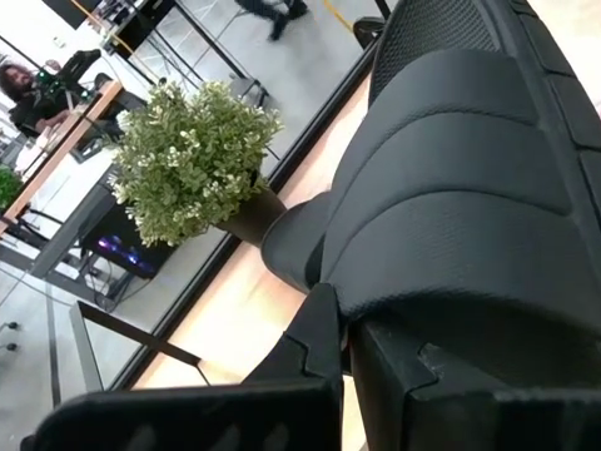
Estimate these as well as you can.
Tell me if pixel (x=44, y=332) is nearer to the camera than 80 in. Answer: no
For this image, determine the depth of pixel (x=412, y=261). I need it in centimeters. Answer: 7.9 cm
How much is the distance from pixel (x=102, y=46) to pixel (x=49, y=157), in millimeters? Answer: 766 mm
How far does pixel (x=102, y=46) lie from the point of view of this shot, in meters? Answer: 2.494 m
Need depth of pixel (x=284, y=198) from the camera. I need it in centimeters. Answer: 55.8 cm
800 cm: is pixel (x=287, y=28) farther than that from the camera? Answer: no
